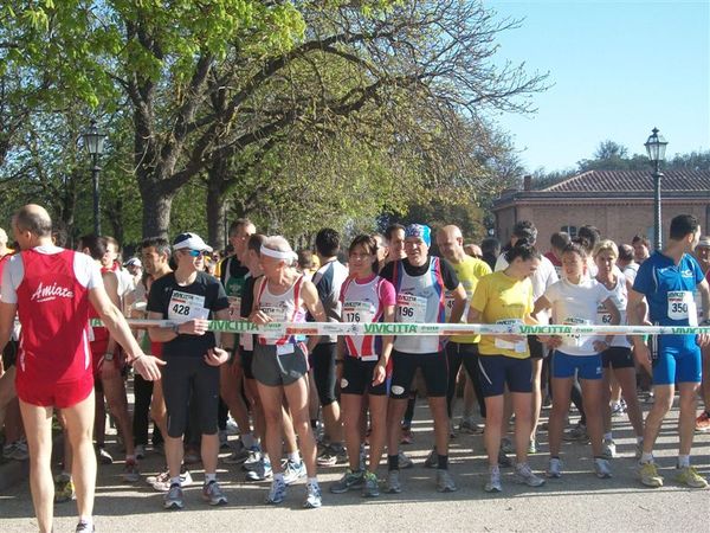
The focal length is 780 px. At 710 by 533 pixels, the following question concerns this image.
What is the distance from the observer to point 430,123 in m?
14.9

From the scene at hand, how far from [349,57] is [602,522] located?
11.3 m

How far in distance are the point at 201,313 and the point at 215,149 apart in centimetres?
1088

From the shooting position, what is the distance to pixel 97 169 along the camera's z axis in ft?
59.1

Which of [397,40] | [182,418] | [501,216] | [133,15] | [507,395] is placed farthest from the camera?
[501,216]

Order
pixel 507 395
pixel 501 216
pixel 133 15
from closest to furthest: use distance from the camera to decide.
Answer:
1. pixel 507 395
2. pixel 133 15
3. pixel 501 216

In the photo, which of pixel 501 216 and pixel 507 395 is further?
pixel 501 216

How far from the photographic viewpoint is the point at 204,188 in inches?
1150

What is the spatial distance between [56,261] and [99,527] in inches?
75.3

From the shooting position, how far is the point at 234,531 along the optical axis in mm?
5348

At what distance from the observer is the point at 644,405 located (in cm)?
984

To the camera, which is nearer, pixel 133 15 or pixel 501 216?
pixel 133 15

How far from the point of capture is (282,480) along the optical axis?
6039mm

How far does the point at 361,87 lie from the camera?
1550cm

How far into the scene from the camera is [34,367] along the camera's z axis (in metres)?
4.92

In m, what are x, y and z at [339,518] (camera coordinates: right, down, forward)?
(-0.11, 1.80, 5.61)

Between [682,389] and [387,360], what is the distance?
248 cm

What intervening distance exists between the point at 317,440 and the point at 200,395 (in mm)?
2439

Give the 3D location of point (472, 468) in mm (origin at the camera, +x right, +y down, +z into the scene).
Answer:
(1057, 1811, 7039)

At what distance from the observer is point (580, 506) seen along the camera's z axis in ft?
19.1

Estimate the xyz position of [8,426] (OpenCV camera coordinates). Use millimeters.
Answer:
(-3221, 1492, 7297)

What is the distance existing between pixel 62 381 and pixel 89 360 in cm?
25

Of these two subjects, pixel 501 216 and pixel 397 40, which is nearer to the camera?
pixel 397 40
